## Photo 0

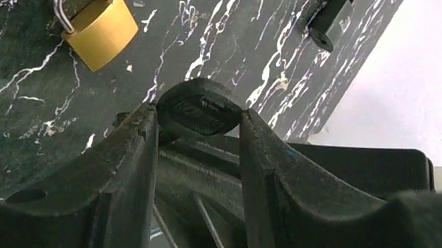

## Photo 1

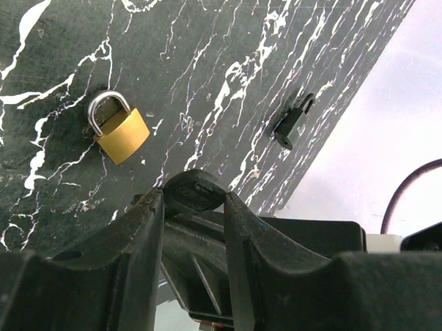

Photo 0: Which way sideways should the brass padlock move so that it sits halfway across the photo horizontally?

Right

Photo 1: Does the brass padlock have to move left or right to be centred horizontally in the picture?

Right

